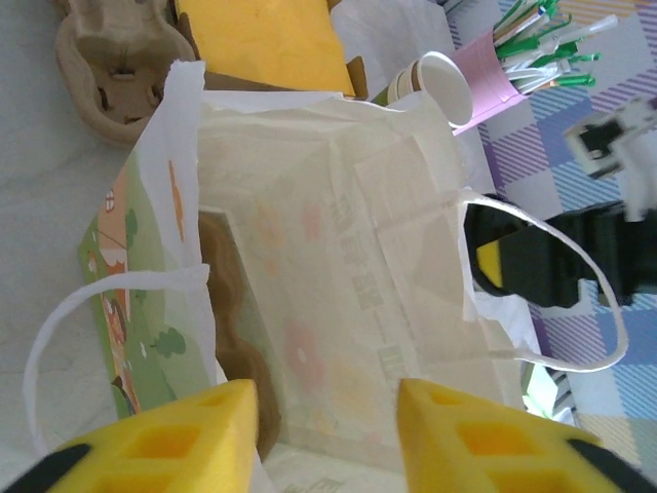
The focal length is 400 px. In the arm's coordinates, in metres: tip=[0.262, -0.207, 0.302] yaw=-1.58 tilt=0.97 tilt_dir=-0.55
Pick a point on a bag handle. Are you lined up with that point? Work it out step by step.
Bag handle: pixel (468, 197)
Spot straight below the gripper: (102, 390)
Error right in the picture ≈ 0.102 m
Error up in the picture ≈ 0.089 m
Picture right, in the arm's axes = (cos(yaw), sin(yaw)) = (cos(-1.58), sin(-1.58)) = (-0.009, -1.000)
Picture up, in the arm's axes = (-sin(yaw), cos(yaw)) = (1.000, -0.009)
Move = error right × picture right + error up × picture up = 0.102 × (-0.009, -1.000) + 0.089 × (1.000, -0.009) = (0.088, -0.103) m
Goal = tip + move = (0.262, -0.207) + (0.088, -0.103) = (0.350, -0.310) m
Distance to move = √(0.088² + (-0.103)²) = 0.135 m
Lined up (within 0.02 m)? 0.135 ≥ 0.02, so no
